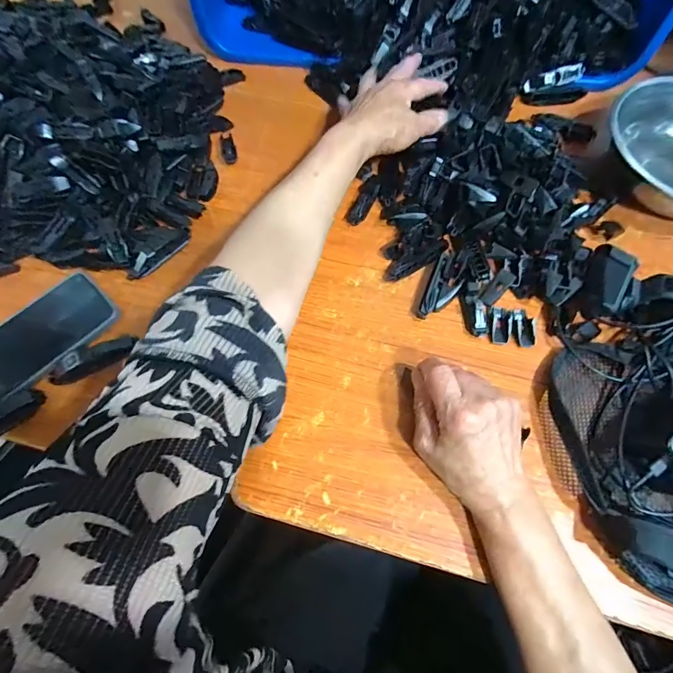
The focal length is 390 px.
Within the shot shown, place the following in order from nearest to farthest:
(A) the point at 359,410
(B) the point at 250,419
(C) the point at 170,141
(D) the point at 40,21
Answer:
(B) the point at 250,419 < (A) the point at 359,410 < (C) the point at 170,141 < (D) the point at 40,21

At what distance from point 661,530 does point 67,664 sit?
0.37 metres

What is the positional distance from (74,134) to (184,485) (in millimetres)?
442

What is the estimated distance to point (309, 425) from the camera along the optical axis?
13.94 inches

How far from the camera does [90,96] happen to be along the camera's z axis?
0.43 metres

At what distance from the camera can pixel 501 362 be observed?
1.246ft

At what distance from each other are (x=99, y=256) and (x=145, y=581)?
1.219 ft

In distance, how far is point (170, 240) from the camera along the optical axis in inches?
16.61

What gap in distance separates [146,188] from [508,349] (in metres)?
0.44

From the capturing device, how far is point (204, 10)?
1.715ft

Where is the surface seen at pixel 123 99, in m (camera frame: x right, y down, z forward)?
(-0.259, -0.288, 0.470)

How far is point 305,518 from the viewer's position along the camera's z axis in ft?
1.06

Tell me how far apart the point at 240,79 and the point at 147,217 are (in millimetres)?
271

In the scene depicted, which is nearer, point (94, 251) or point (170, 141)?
point (94, 251)

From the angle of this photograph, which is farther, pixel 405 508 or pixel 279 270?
pixel 405 508

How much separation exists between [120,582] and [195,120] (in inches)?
20.67

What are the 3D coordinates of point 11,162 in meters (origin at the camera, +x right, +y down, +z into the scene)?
(-0.349, -0.187, 0.415)

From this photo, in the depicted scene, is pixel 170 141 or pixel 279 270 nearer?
pixel 279 270

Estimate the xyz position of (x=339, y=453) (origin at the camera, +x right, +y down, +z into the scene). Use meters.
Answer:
(0.003, 0.104, 0.344)

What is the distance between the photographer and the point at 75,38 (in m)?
0.52

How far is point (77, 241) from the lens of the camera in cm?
42.6

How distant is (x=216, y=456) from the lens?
0.19 metres

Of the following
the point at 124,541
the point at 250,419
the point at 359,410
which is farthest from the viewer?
the point at 359,410
